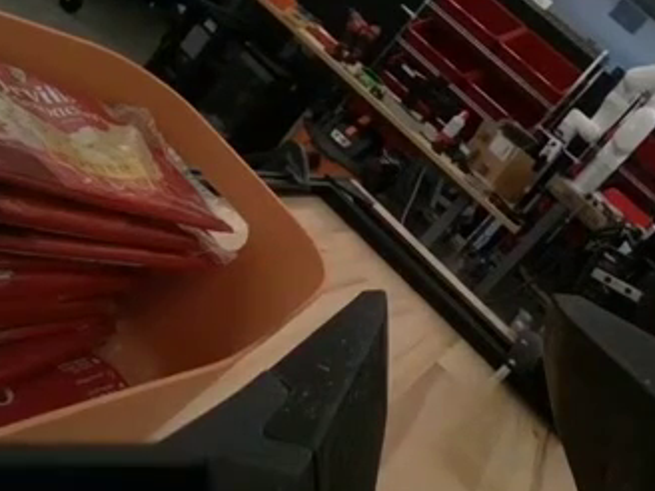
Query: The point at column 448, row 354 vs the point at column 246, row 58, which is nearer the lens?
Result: the point at column 448, row 354
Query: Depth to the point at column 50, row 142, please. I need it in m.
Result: approx. 0.25 meters
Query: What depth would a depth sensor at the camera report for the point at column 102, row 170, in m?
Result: approx. 0.27 meters
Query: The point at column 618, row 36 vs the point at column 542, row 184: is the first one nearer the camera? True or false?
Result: false
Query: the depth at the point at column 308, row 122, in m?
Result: approx. 2.96 meters
